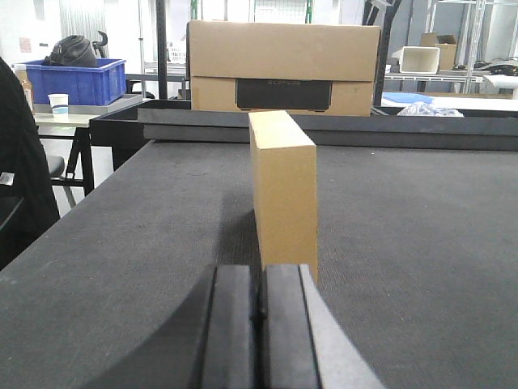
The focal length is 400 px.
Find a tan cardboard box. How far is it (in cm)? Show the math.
Location: (297, 68)
Opposite edges: (189, 65), (374, 71)
Size in the image = sqrt((374 - 189)**2 + (71 - 65)**2) = 185 px
Actual size ~ 46.4 cm
Distance = focal length * actual size / size in the image = 400 * 46.4 / 185 = 100.3 cm
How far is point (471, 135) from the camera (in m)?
1.03
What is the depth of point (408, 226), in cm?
58.1
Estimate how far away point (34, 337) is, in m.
0.33
